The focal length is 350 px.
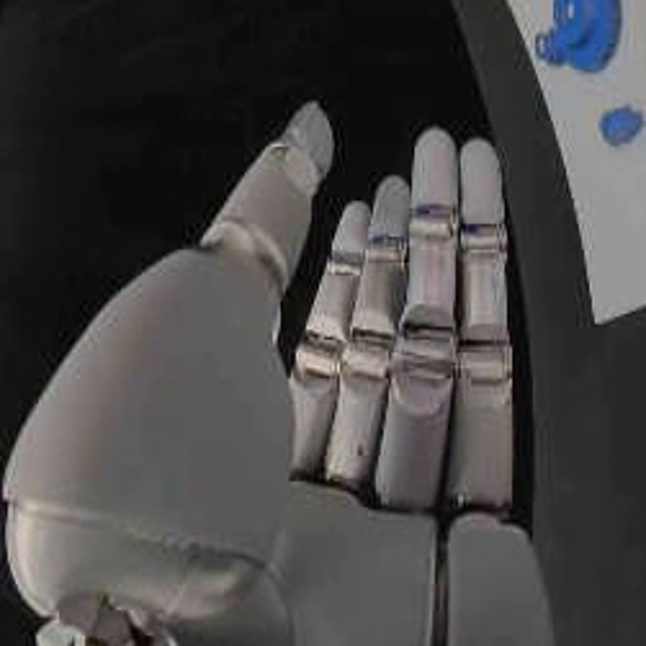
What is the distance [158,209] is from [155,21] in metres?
0.532

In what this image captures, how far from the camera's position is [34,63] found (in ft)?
2.786

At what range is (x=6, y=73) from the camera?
2.856 ft

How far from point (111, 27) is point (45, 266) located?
670 millimetres

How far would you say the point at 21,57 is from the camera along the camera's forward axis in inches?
34.24

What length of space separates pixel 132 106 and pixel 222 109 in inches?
11.03

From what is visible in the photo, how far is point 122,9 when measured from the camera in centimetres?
81.8

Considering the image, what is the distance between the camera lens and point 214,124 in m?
0.688

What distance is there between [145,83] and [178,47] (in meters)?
0.119

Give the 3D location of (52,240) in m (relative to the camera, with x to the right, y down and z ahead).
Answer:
(-0.677, -0.156, 0.700)

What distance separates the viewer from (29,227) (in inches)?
28.20

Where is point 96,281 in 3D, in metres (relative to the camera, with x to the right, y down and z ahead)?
(-0.497, -0.065, 0.666)

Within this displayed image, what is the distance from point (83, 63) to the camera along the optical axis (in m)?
0.804

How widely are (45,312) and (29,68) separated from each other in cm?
87.3

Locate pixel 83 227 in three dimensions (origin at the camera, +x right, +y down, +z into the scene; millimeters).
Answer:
(-569, -176, 695)

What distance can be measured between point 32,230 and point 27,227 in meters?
0.028

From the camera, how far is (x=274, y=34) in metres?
0.698

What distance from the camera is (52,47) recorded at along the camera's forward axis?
848 mm
